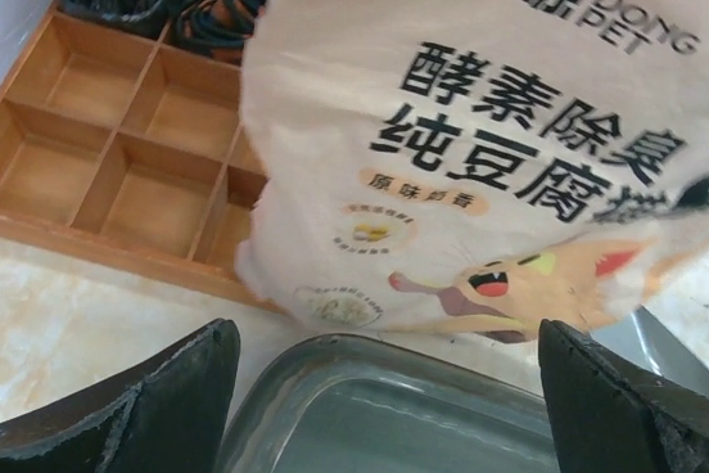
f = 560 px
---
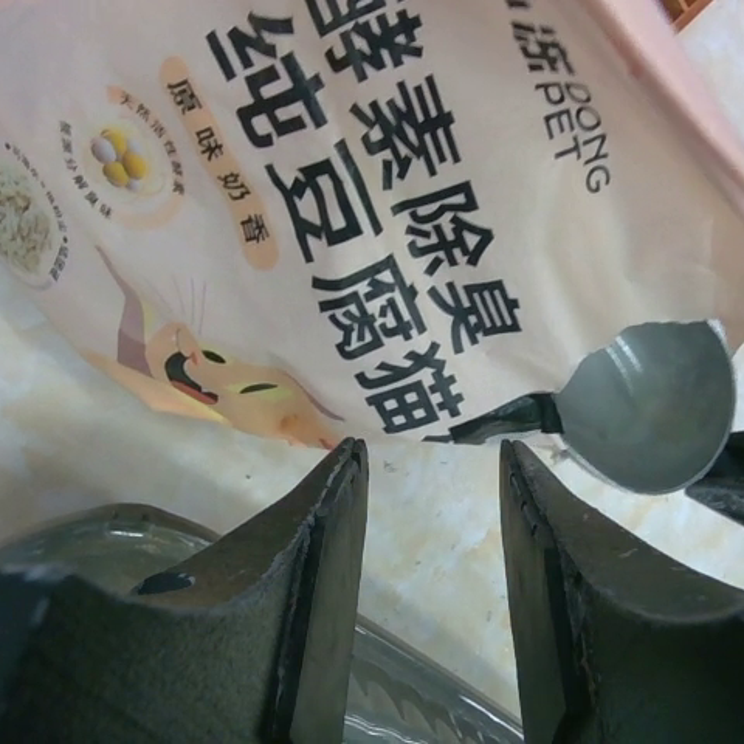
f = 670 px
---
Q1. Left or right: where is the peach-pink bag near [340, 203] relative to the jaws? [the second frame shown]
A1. left

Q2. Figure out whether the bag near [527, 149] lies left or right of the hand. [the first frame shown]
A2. right

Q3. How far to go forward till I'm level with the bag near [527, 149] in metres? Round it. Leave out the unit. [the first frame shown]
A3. 0.07

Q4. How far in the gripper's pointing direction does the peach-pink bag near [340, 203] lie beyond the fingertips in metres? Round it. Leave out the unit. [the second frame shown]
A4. 0.05

